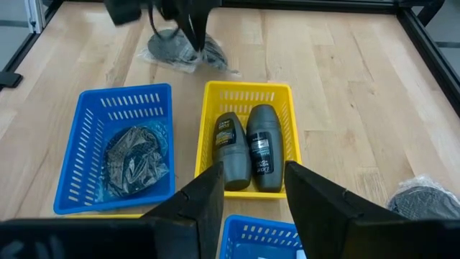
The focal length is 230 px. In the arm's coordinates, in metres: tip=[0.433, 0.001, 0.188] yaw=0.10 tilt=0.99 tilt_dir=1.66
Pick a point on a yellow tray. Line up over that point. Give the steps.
Yellow tray: pixel (247, 101)
Spot straight below the gripper: (238, 243)
Error right in the picture ≈ 0.013 m
Error up in the picture ≈ 0.178 m
Picture right, in the arm's axes = (cos(yaw), sin(yaw)) = (cos(0.10), sin(0.10)) = (0.995, 0.100)
Picture up, in the arm's axes = (-sin(yaw), cos(yaw)) = (-0.100, 0.995)
Move = error right × picture right + error up × picture up = 0.013 × (0.995, 0.100) + 0.178 × (-0.100, 0.995) = (-0.005, 0.178) m
Goal = tip + move = (0.433, 0.001) + (-0.005, 0.178) = (0.428, 0.179) m
Distance to move = √((-0.005)² + 0.178²) = 0.178 m
Lined up before the move (within 0.02 m)? 0.178 ≥ 0.02, so no
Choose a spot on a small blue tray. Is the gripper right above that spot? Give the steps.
Small blue tray: pixel (259, 236)
Spot straight below the gripper: (238, 243)
Error right in the picture ≈ 0.020 m
Error up in the picture ≈ 0.004 m
Picture right, in the arm's axes = (cos(yaw), sin(yaw)) = (cos(0.10), sin(0.10)) = (0.995, 0.100)
Picture up, in the arm's axes = (-sin(yaw), cos(yaw)) = (-0.100, 0.995)
Move = error right × picture right + error up × picture up = 0.020 × (0.995, 0.100) + 0.004 × (-0.100, 0.995) = (0.019, 0.006) m
Goal = tip + move = (0.433, 0.001) + (0.019, 0.006) = (0.452, 0.007) m
Distance to move = √(0.019² + 0.006²) = 0.01992 m
Lined up (within 0.02 m)? 0.01992 < 0.02, so yes
